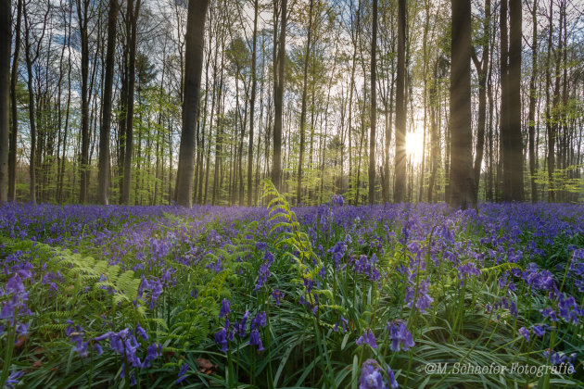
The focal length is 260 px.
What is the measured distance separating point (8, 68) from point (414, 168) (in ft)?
156

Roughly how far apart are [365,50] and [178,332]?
2075 cm

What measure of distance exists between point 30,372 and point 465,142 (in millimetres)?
8086

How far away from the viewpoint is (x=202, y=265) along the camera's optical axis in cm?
311

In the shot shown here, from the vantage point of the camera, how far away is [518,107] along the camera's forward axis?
33.7 feet

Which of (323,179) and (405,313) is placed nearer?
(405,313)

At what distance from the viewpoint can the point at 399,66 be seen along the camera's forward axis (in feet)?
38.1

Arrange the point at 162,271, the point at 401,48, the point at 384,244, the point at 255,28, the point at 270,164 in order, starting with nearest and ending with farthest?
the point at 162,271, the point at 384,244, the point at 401,48, the point at 255,28, the point at 270,164

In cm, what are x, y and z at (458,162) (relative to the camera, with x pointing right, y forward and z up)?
(421, 656, 81)

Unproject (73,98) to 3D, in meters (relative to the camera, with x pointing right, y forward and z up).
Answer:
(-20.39, 24.19, 8.96)

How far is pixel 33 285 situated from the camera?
216cm

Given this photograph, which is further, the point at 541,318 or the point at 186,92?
the point at 186,92

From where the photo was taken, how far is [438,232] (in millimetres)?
2340

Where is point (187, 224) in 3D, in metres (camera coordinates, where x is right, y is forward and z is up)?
(-1.95, 4.84, -0.56)

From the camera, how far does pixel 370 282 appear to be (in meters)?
3.00

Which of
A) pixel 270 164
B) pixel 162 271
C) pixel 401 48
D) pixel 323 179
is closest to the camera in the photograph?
pixel 162 271

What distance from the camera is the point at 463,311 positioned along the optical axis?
2088 millimetres

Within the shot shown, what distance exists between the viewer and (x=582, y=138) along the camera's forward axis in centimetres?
3111

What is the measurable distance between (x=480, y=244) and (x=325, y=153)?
1192 inches

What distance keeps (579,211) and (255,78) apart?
15.3 m

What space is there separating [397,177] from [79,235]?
1108cm

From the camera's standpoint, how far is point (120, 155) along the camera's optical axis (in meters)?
19.7

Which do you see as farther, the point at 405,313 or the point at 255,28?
the point at 255,28
